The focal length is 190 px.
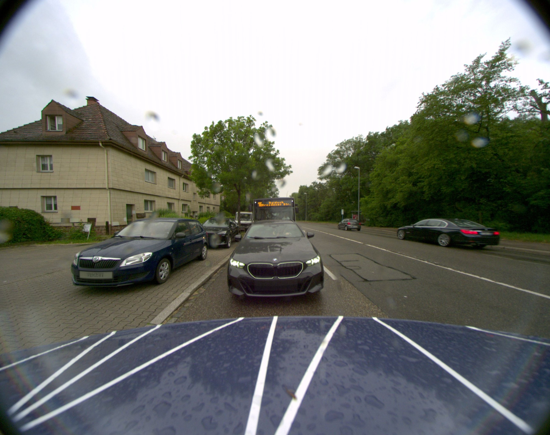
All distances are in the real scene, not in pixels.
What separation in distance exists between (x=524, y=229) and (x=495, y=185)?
399cm

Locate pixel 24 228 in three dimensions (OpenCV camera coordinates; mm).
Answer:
(-13528, 493, 10398)

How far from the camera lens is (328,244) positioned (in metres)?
11.2

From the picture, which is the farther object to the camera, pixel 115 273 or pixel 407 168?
pixel 407 168

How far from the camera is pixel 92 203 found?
12.9 metres

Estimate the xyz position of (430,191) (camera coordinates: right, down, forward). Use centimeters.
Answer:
(1362, -244, 1702)

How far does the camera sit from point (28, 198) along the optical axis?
12.7m

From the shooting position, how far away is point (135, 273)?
12.0 feet

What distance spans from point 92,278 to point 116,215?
12744 mm

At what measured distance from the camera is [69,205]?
12.8m

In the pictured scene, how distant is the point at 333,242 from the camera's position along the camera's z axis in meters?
12.0

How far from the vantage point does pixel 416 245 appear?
11021mm

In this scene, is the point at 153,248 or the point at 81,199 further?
the point at 81,199

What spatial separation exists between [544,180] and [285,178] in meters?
16.1

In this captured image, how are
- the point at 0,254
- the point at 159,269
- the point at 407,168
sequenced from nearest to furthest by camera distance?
the point at 159,269 → the point at 0,254 → the point at 407,168

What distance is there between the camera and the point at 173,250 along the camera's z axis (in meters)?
4.73

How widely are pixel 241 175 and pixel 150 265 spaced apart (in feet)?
30.9

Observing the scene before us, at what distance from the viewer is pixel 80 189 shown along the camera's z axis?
12.8 metres

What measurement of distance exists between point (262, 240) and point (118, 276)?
3562mm

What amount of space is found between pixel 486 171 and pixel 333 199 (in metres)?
37.4

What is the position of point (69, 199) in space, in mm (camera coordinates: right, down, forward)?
(-13704, -1358, 12803)

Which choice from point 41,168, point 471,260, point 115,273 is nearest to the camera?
point 115,273

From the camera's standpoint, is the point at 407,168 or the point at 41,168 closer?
the point at 41,168
